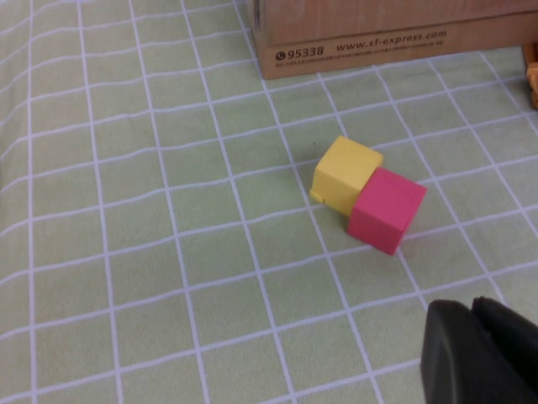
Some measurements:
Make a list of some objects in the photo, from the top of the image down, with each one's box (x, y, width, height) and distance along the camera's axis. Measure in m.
- brown cardboard box: [249, 0, 289, 79], 0.429 m
- brown cardboard box: [249, 0, 289, 45], 0.385 m
- yellow cube: [310, 136, 73, 80], 0.341 m
- red cube: [347, 167, 80, 88], 0.328 m

